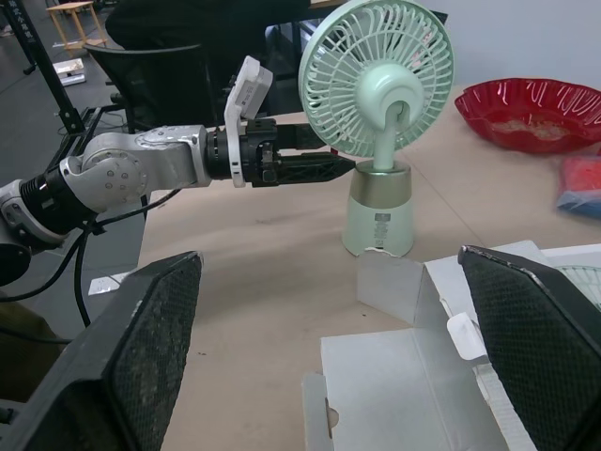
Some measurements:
(1) In this picture, how far from the camera is the point at (531, 198)? (in millimetres) Just the number.
Solution: 459
(2) Which is at less depth: the point at (558, 376) or the fan near (375, 85)?
Solution: point at (558, 376)
(3) Which has more distance from the camera: the point at (291, 377) or the point at (583, 417)?
Solution: point at (291, 377)
(4) Of the point at (124, 183) and the point at (546, 152), is the latter farther from the camera? Write 1 for yes and 0 for no.
Solution: 1
(5) What's the distance to the point at (340, 315) from the camera position? (in millimetres) Just the number.
Solution: 348
(6) How much distance lies between the point at (546, 152) and the fan near (375, 85), point to point? (in millimetres) Just the number.
Solution: 361
